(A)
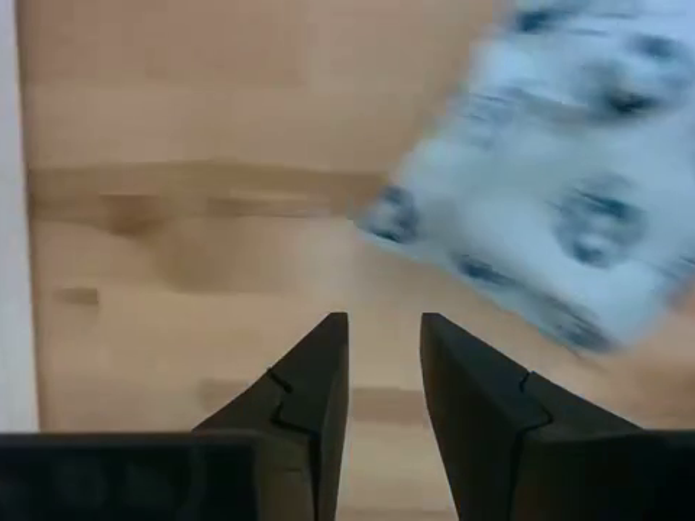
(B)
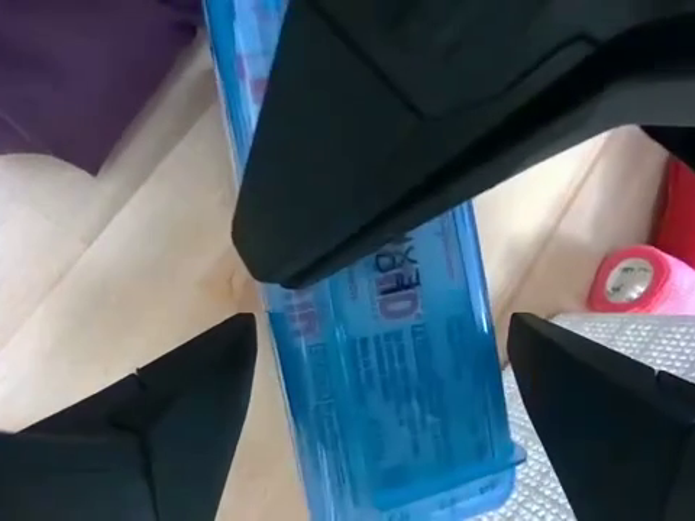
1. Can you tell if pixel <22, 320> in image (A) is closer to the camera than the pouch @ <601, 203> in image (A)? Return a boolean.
False
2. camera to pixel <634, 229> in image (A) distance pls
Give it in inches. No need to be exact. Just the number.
6
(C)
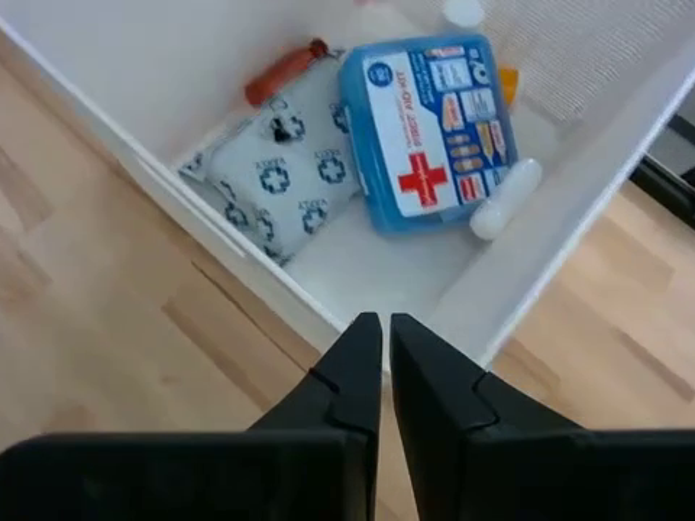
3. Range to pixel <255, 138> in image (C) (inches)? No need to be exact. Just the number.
15
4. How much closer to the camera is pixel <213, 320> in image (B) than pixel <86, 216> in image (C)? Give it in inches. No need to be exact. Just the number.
8
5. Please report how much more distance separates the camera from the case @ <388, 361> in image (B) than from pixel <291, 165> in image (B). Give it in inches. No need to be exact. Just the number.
1
